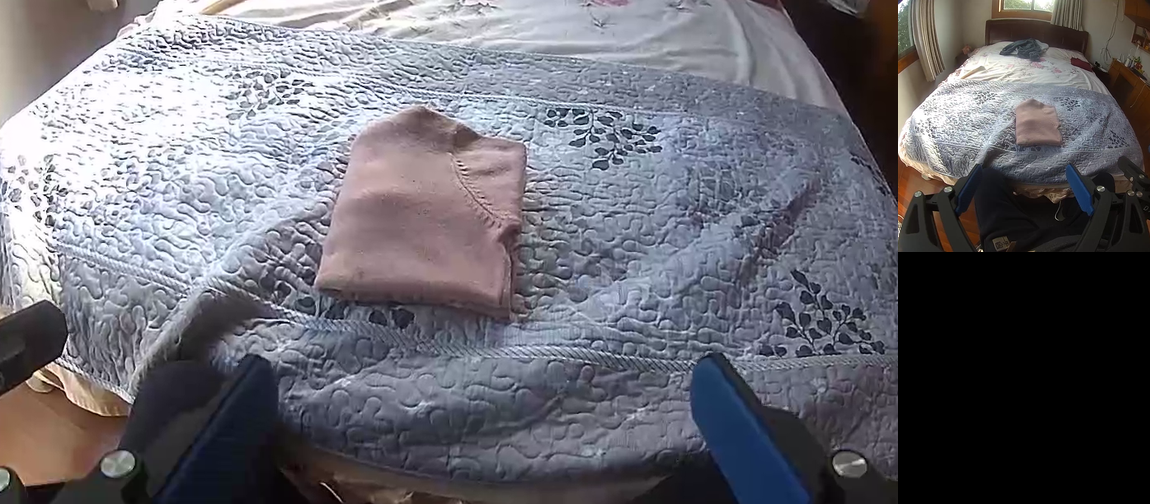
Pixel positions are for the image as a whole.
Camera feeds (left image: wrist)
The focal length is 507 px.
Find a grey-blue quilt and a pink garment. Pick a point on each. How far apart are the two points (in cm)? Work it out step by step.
Grey-blue quilt: pixel (690, 256), depth ≈ 60.4 cm
Pink garment: pixel (429, 217), depth ≈ 58.6 cm
Gap in the image plane ≈ 32.8 cm
Depth gap = 60.4 - 58.6 = 1.8 cm
Straight-line distance = √(gap in the image plane² + depth gap²) = √(32.8² + 1.8²) = 32.8 cm
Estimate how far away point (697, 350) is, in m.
0.53
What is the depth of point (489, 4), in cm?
112.8
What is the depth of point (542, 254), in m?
0.62
